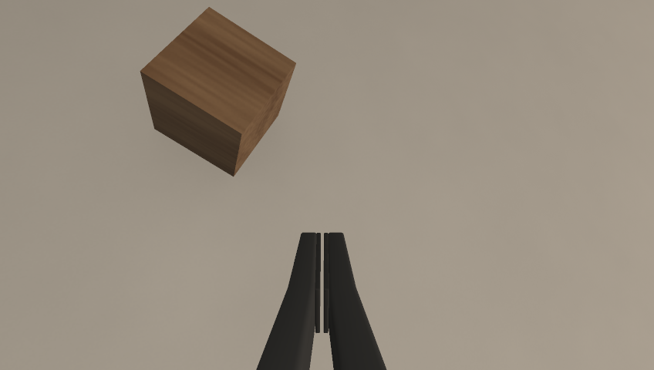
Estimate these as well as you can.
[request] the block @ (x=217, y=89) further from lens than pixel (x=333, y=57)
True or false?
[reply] False
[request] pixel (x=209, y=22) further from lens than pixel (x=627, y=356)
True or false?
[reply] False
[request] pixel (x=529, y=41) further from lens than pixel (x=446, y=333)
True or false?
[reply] True
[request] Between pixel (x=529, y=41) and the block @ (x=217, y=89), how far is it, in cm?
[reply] 22
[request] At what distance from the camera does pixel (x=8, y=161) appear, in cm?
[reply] 12
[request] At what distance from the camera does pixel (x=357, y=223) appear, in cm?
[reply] 15
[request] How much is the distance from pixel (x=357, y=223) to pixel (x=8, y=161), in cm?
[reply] 13
